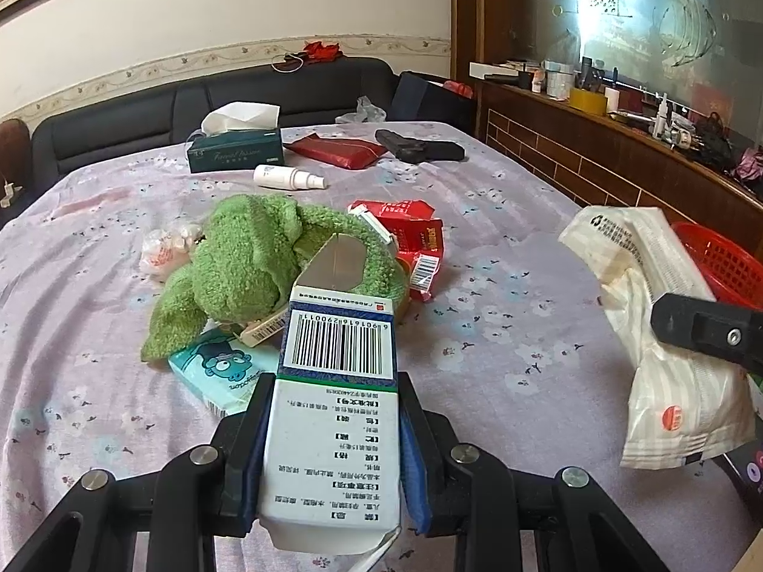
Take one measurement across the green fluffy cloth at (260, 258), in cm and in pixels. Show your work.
True span ≈ 6.5 cm
Endpoints: (246, 195), (272, 312)
Span in the image = sqrt((272 - 246)^2 + (312 - 195)^2) = 120 px
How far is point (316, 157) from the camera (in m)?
0.560
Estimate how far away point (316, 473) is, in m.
0.081
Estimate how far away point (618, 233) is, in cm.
11.8
